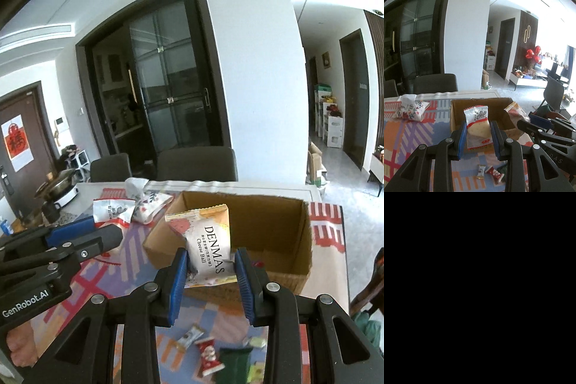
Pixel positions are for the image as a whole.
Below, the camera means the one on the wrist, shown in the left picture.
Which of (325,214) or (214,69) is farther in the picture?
(214,69)

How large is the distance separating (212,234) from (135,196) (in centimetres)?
50.9

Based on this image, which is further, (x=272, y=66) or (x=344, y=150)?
(x=344, y=150)

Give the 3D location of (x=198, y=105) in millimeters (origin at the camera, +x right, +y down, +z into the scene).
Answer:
(41, -717, 1398)

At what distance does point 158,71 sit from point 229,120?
0.800 meters

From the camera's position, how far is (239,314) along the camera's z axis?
0.258 meters

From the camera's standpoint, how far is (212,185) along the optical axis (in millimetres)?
664

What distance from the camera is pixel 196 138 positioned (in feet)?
5.188

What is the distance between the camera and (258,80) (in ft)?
3.350

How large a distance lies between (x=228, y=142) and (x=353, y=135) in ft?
8.203

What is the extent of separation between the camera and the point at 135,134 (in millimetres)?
2520

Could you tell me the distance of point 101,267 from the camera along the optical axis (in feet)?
1.397

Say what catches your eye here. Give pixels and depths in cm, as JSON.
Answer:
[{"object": "open cardboard box", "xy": [270, 224], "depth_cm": 30.5}]

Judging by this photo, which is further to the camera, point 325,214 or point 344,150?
point 344,150

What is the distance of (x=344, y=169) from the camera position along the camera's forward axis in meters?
1.888

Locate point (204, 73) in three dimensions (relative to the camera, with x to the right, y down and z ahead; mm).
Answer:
(68, -934, 1212)

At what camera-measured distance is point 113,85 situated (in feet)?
7.493

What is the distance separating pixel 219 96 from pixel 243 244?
116.1 centimetres
